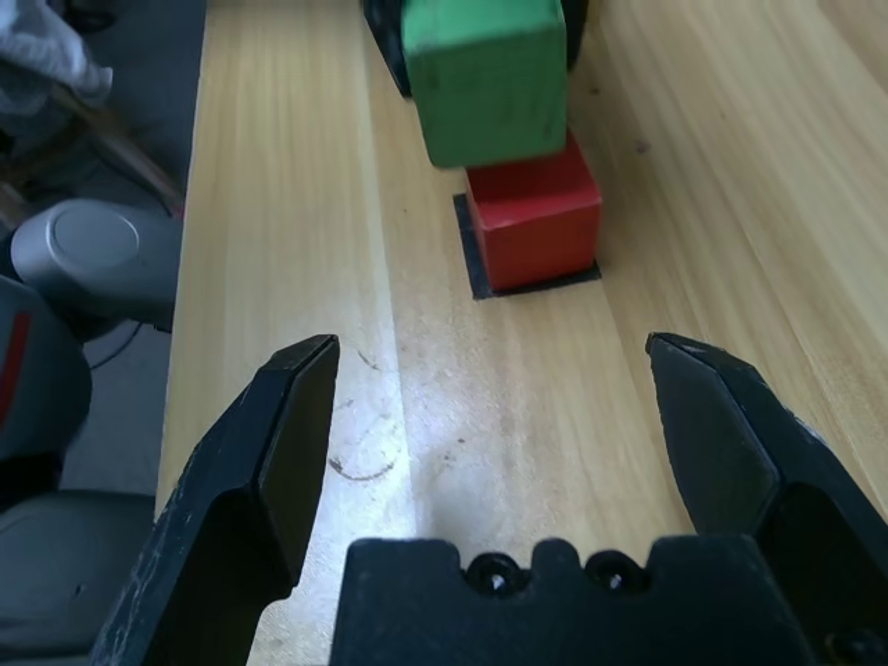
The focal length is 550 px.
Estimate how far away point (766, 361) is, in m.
0.18
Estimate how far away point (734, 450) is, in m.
0.09
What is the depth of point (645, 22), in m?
0.27
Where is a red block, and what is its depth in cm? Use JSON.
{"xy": [534, 208], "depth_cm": 17.7}
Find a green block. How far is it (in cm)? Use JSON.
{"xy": [486, 58], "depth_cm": 13.9}
